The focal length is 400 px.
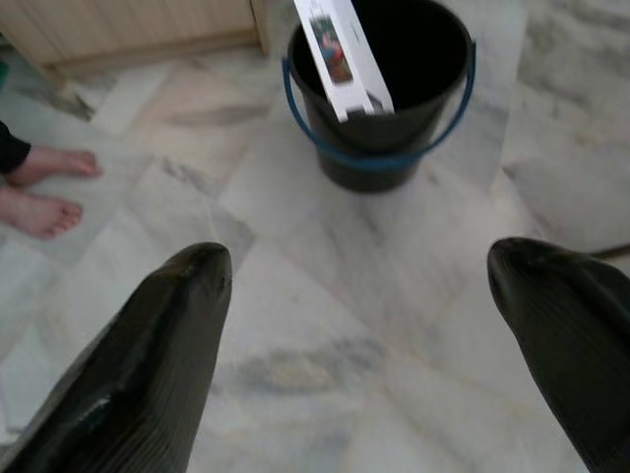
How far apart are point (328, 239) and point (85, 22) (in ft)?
2.37

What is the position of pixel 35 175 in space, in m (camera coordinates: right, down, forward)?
(-0.628, -0.127, 0.914)

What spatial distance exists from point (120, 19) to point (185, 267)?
3.364ft

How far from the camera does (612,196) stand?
0.83m

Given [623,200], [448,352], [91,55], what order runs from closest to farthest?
1. [448,352]
2. [623,200]
3. [91,55]

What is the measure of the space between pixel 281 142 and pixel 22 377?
0.69 meters

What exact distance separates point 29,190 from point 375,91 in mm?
827

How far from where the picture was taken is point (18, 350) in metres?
0.78

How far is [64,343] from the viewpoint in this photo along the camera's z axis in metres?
0.78

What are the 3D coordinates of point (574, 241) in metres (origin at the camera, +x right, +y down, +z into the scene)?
(0.525, 0.020, 0.795)

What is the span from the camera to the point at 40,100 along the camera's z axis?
3.406ft

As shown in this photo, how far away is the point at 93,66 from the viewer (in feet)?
3.35

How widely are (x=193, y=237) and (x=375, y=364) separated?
1.453 feet

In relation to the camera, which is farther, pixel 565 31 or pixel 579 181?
pixel 565 31

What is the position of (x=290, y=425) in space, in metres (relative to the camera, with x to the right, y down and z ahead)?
(-0.035, 0.325, 0.674)

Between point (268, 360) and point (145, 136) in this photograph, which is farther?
point (145, 136)

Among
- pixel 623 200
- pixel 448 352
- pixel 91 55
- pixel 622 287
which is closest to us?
pixel 622 287

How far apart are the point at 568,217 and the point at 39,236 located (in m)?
1.12

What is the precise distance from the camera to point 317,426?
2.197 feet

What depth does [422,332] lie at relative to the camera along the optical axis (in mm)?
716

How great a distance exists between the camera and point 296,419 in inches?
26.63

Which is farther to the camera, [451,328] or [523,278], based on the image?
[451,328]

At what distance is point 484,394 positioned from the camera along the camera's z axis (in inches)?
26.33
